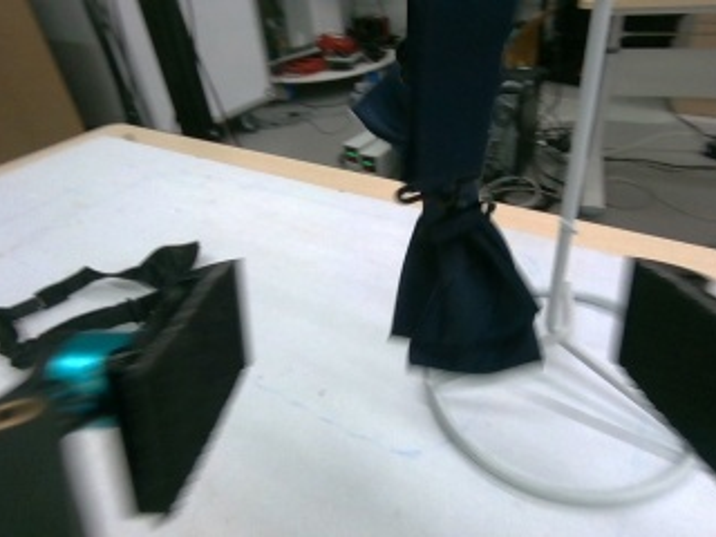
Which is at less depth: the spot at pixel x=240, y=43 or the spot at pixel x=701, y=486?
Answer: The spot at pixel x=701, y=486.
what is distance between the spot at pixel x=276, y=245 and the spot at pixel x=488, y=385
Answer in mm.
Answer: 203 millimetres.
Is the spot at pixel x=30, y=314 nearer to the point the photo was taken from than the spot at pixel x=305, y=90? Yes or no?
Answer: Yes.
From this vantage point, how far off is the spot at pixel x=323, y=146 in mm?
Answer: 2260 millimetres.
